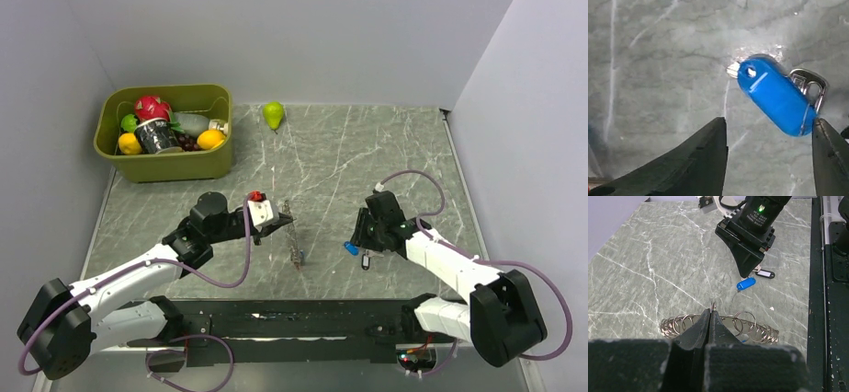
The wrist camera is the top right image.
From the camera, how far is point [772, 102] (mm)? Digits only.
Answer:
179
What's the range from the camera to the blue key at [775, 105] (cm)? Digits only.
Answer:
17.9
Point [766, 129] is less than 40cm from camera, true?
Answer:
Yes
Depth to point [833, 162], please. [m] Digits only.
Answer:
0.093
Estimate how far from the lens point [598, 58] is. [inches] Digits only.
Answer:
9.1
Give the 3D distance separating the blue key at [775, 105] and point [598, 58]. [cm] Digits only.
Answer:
11.6
